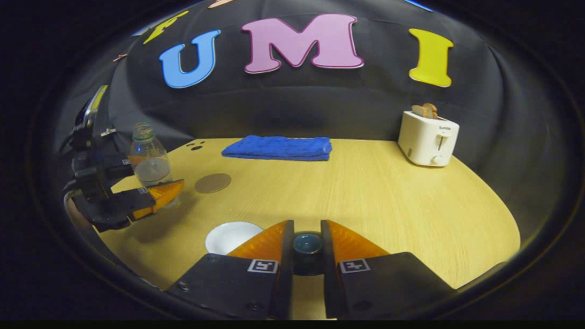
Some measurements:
Let me know the depth of the white toaster at pixel <427, 138>. [centimetres] Number only.

36.1

depth from camera for the wooden table at pixel <391, 205>
[centimetres] Number only.

30.1

What's the distance to the folded blue towel at pixel <279, 147> from the camera position (centimetres)? Number only.

56.7

